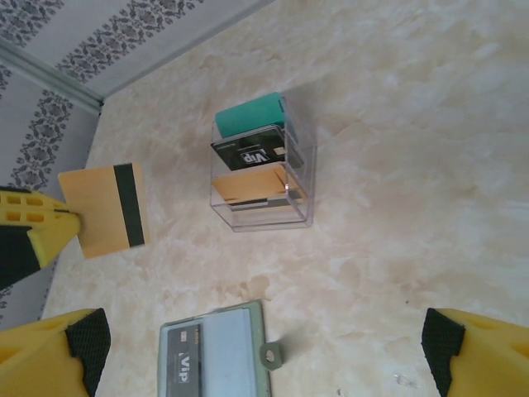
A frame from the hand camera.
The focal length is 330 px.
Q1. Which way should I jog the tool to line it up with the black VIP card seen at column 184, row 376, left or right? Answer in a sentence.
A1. To grasp the black VIP card seen at column 184, row 376, the jaws have to slide left.

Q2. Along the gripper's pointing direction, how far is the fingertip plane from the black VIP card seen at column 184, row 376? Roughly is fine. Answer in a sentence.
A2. Only counting the approach direction, the black VIP card seen at column 184, row 376 is forward of the fingertip plane by 7 in.

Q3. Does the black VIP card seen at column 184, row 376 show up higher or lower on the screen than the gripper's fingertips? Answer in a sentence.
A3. In the picture, the black VIP card seen at column 184, row 376 appears lower than the gripper's fingertips.

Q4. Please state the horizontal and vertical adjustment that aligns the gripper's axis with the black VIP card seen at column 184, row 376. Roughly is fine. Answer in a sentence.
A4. The gripper should go 3 in to the left and 10 in down.

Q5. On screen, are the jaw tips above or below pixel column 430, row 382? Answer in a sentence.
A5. In the picture, the jaw tips are above pixel column 430, row 382.

